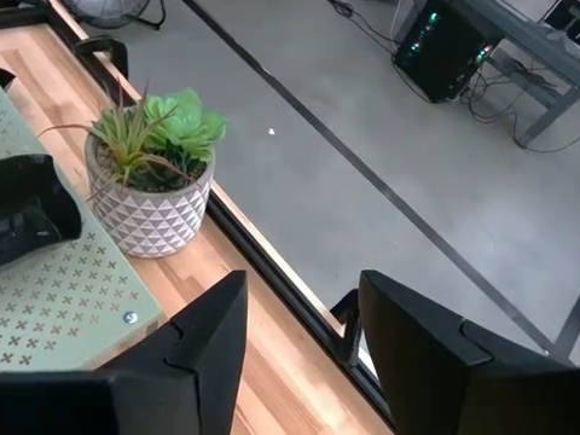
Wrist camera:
Query: Need to know the nearer one: point x=148, y=102 or point x=393, y=162.
Result: point x=148, y=102
Query: Estimate, in the real 3D scene, the distance from point x=503, y=170 to point x=148, y=102. (in feet)
Result: 8.2
Query: The small green potted plant @ x=150, y=169 or point x=503, y=170: which one is farther away from the camera?
Result: point x=503, y=170
Query: quick q: point x=222, y=34 farther from cam than point x=236, y=274? (yes/no)
Result: Yes
Query: What's the z-distance of point x=562, y=141 from the camera, in feet?
Result: 9.4
Query: What's the depth to point x=88, y=331, in feet?
Result: 0.9
Query: how far is it point x=562, y=141 to the small green potted plant @ x=150, y=169
(in feet)
Result: 10.8
